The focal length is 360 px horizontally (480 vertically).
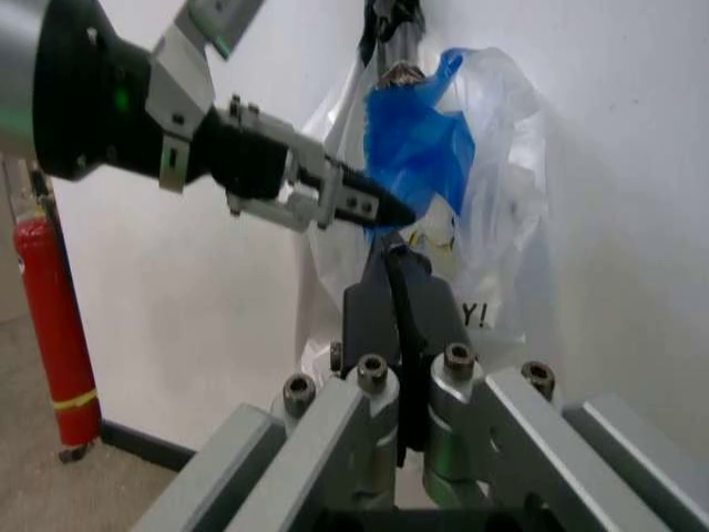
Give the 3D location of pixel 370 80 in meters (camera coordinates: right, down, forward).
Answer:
(0.024, -0.169, 0.427)

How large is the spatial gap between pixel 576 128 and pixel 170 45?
382 mm

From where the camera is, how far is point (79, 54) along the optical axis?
0.152 meters

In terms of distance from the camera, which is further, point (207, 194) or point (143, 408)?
point (143, 408)

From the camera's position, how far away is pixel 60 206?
783 millimetres

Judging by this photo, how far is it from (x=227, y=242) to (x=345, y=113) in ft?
0.925

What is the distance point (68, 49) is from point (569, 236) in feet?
1.432

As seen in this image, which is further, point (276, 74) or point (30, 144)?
point (276, 74)

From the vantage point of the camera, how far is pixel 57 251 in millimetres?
816

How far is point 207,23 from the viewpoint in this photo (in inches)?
7.06

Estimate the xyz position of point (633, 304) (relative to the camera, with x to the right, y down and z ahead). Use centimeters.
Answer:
(30.2, 2.7, 38.0)

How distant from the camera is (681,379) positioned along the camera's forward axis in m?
0.375

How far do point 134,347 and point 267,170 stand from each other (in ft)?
2.404

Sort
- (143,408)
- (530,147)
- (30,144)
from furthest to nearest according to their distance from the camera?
(143,408), (530,147), (30,144)

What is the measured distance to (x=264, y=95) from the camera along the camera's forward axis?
0.518 m

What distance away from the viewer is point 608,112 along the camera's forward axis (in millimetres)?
359

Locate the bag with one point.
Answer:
(443,155)

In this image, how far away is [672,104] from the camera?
338mm
